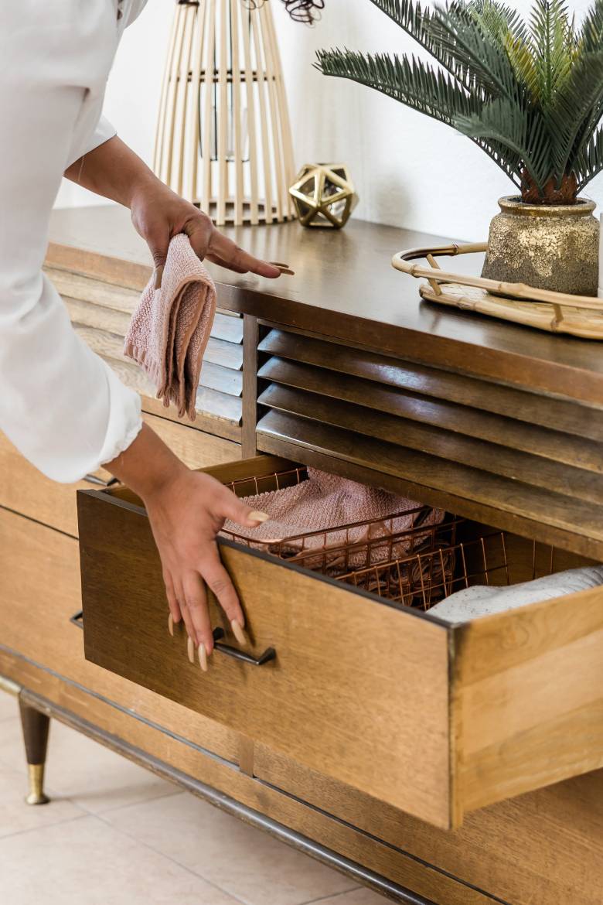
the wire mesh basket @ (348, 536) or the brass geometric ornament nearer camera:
the wire mesh basket
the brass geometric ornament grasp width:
0.10 meters
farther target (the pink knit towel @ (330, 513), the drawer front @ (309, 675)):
the pink knit towel
